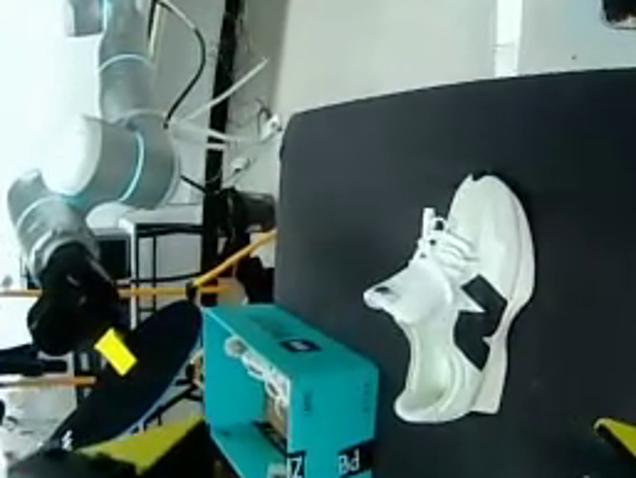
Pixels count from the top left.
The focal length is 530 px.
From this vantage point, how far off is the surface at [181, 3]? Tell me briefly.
3.43 meters, roughly.
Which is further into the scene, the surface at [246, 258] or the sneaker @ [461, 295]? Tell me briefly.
It would be the surface at [246, 258].
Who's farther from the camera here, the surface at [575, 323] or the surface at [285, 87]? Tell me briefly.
The surface at [285, 87] is further.
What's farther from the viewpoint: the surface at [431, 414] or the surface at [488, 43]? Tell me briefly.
The surface at [488, 43].
